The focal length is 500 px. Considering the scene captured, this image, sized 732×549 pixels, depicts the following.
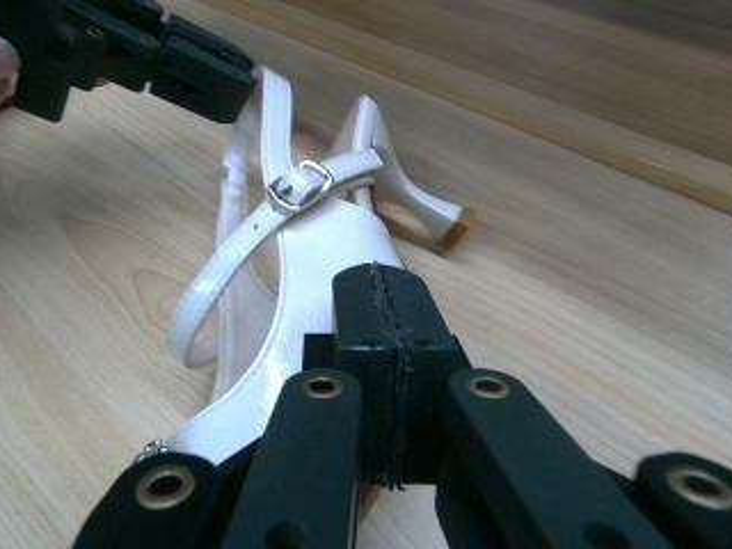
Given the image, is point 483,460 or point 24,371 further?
point 24,371

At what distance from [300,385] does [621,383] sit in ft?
0.495

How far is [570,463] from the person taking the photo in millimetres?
59

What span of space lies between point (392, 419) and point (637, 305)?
159mm

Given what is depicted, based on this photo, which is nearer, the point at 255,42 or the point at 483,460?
the point at 483,460

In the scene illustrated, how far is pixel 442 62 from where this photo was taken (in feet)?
0.960

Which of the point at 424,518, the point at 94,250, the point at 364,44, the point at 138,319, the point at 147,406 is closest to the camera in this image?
the point at 424,518

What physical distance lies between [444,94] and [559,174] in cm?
8.1

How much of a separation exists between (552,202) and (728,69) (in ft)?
0.510

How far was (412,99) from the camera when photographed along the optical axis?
0.286 m

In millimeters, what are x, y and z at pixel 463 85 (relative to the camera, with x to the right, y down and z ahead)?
(53, -104, 277)

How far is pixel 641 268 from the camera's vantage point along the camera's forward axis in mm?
214

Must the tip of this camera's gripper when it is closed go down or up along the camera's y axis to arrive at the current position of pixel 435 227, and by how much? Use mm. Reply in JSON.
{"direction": "up", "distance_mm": 28}

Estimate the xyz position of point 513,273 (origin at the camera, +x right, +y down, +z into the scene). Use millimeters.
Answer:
(61, 0, 212)

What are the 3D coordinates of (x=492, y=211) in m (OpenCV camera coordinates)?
(0.058, -0.029, 0.233)

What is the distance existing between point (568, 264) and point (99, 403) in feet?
0.638

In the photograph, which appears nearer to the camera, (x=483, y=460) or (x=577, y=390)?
(x=483, y=460)

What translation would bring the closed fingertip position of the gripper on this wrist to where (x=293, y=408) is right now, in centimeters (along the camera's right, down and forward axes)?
(-1.1, 1.0, -4.5)

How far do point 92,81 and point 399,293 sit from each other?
148 millimetres

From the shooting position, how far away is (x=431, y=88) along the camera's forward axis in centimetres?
28.7

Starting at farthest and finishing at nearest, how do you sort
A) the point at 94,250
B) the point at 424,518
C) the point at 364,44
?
1. the point at 364,44
2. the point at 94,250
3. the point at 424,518

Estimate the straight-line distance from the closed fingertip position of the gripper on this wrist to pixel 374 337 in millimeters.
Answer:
28

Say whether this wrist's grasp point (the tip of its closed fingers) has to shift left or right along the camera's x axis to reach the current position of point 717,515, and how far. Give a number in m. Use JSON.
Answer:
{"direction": "right", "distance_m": 0.036}

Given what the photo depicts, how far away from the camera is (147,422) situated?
172 mm

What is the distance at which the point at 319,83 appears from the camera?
29.5 cm

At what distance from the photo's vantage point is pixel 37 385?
0.180 meters

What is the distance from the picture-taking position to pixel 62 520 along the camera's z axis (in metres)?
0.152
